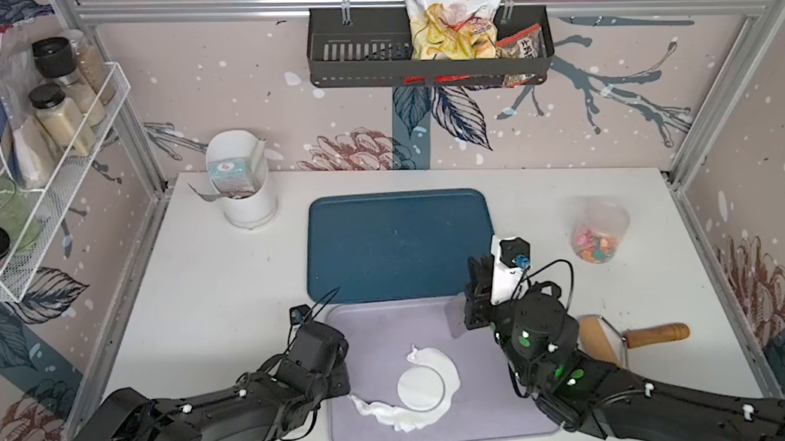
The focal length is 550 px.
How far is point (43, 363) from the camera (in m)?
0.884
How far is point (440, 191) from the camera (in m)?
1.217
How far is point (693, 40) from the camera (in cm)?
104.7
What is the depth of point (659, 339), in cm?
95.6
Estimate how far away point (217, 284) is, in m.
1.046
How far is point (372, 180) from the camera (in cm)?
125.0
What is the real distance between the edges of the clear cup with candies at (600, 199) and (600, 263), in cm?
12.8
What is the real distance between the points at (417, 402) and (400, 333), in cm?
14.1
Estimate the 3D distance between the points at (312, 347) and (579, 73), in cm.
77.7
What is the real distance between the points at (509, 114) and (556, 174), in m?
0.185
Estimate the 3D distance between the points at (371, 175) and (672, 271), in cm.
65.7
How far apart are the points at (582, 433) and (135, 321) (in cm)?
79.7
